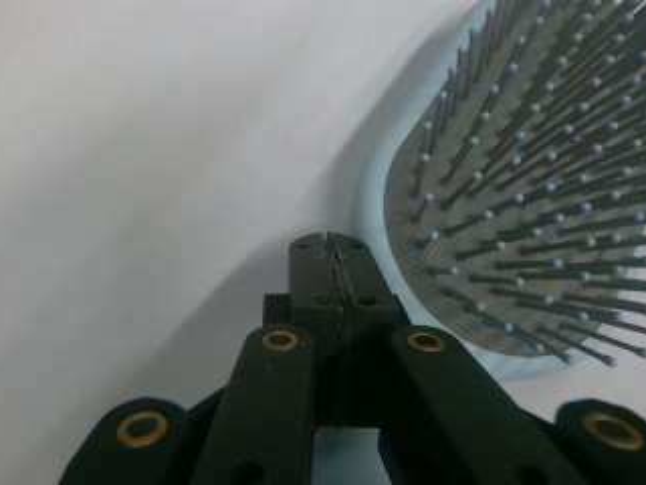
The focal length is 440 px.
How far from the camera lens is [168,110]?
0.12m

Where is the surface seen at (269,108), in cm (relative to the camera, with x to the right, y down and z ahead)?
(-1.6, -3.9, 12.5)

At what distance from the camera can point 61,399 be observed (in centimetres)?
9.6

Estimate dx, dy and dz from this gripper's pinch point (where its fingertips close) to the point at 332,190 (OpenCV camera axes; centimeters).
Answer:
(0.2, -2.2, 0.8)

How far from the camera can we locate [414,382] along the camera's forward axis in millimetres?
64

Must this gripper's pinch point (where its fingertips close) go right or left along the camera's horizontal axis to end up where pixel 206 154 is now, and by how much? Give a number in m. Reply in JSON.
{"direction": "left", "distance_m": 0.032}

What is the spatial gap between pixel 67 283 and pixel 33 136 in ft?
0.14

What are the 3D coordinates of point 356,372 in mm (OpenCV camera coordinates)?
(6, 23, 80)

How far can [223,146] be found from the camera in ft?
0.39

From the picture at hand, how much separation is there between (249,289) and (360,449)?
45 millimetres

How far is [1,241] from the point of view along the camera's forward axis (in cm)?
10.3

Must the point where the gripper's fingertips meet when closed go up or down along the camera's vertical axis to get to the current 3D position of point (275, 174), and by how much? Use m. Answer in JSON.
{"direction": "up", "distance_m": 0.026}

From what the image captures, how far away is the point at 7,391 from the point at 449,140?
12.1 centimetres

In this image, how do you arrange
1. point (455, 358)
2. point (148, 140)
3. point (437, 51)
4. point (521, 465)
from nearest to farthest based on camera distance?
point (521, 465) → point (455, 358) → point (148, 140) → point (437, 51)

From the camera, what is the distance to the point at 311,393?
2.40 inches

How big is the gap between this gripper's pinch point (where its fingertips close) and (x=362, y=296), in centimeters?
3.4

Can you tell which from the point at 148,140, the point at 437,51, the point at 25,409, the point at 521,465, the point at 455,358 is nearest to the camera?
the point at 521,465

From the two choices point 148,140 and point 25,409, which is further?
point 148,140

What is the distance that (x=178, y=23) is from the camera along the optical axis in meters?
0.13

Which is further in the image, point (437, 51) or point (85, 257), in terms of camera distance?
point (437, 51)

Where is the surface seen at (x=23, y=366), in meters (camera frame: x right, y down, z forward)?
(-0.070, 0.029, 0.097)

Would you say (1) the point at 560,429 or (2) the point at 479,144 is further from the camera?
(2) the point at 479,144

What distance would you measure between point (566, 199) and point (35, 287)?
134 mm

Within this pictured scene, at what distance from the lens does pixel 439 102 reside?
0.12 metres

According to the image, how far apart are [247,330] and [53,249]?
5.3cm

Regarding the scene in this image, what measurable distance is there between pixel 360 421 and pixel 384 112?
88 mm

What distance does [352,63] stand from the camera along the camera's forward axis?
13.4cm
